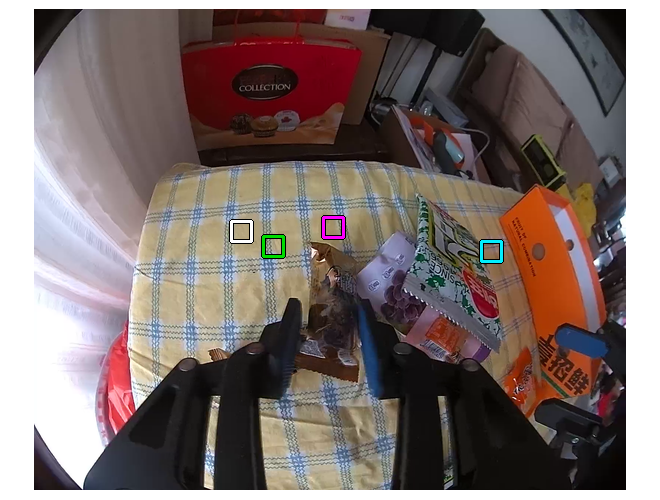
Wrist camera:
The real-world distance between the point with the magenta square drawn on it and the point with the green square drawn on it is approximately 0.048 m.
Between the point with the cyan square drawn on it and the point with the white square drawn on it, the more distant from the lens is the point with the cyan square drawn on it.
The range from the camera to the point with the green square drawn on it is 0.161 m.
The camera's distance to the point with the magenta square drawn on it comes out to 0.175 m.
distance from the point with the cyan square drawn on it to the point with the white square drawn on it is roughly 0.248 m
